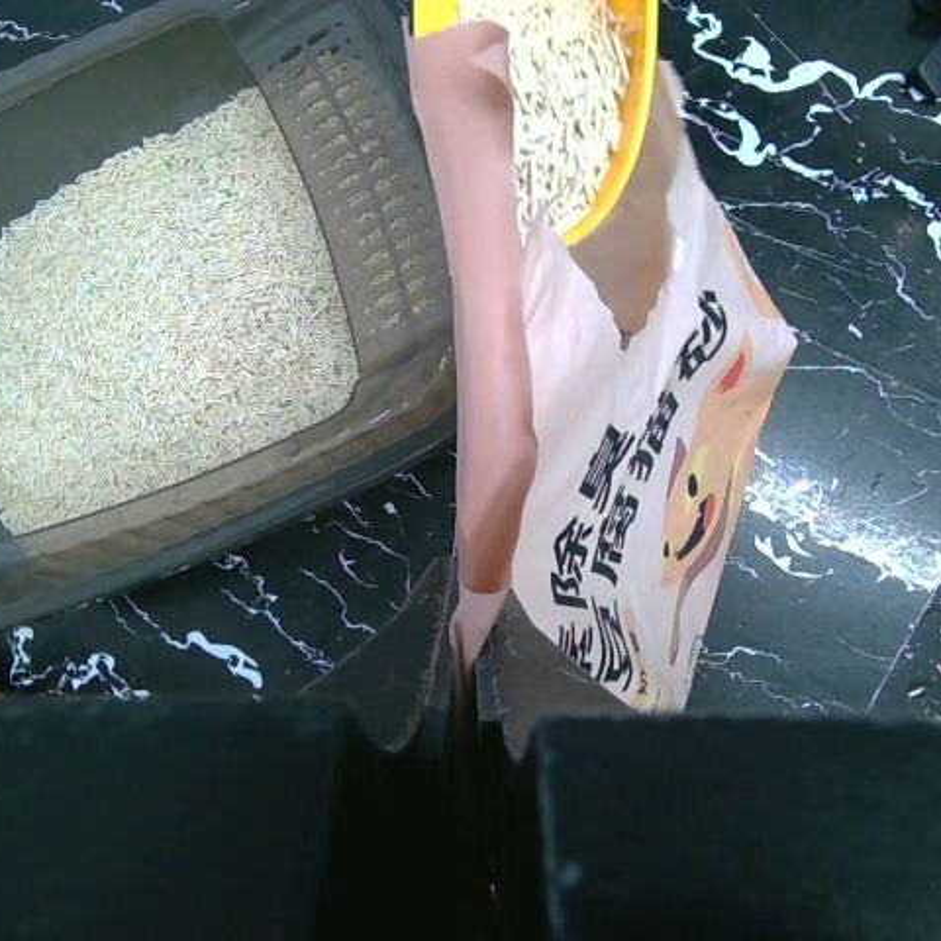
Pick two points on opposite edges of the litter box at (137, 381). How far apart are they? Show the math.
Real size ≈ 25.7 cm
Edges: (72, 43), (174, 568)
Size in pixels = sqrt((174 - 72)^2 + (568 - 43)^2) = 535 px
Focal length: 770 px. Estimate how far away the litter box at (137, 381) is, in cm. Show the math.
Distance = focal length * real size / size in pixels = 770 * 25.7 / 535 = 37.0 cm
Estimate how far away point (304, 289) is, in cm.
40.7
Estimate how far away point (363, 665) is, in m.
0.091
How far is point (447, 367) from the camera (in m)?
0.321
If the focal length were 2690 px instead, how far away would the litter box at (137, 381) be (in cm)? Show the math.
Distance = focal length * real size / size in pixels = 2690 * 25.7 / 535 = 129.2 cm
